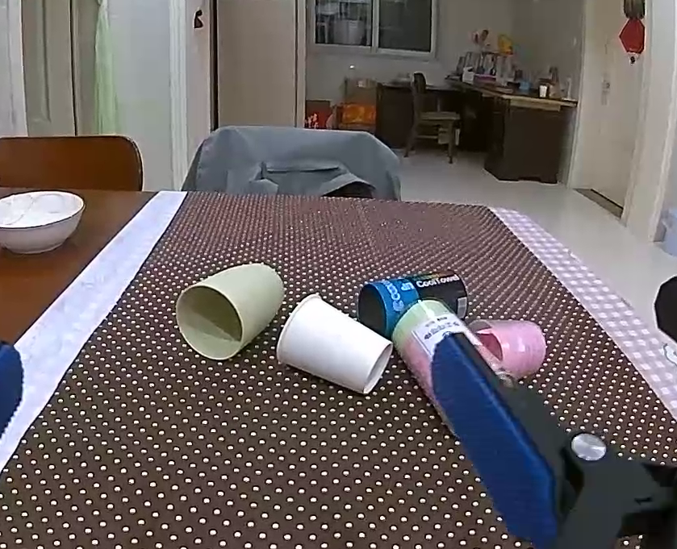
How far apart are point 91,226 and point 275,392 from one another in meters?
0.497

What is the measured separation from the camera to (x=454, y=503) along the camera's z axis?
339 mm

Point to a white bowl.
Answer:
(32, 218)

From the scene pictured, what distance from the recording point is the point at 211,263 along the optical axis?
667 mm

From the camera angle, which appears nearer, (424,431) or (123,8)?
(424,431)

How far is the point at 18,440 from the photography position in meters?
0.324

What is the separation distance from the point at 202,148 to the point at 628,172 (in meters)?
3.616

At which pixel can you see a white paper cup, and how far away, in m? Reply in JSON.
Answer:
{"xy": [331, 345], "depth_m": 0.434}

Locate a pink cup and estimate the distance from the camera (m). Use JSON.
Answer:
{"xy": [516, 347], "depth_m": 0.444}

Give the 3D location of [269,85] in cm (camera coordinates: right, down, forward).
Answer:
(-52.5, -152.5, 379.9)

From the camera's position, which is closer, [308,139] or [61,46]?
[308,139]

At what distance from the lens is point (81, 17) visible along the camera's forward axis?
1968 mm

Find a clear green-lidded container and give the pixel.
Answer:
(424,335)

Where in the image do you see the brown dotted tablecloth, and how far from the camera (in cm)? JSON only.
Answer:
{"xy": [222, 468], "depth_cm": 34.8}

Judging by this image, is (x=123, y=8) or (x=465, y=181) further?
(x=465, y=181)

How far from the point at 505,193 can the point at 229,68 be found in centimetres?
241.9

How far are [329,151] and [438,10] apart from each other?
4.446 m

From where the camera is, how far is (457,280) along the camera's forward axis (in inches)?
21.10

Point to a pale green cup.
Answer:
[230,311]

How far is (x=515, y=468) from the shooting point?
8.3cm

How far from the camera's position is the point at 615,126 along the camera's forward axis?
357.6cm

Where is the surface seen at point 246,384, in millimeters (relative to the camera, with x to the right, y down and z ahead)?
(-81, 102, 445)

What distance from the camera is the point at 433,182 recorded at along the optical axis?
3786mm
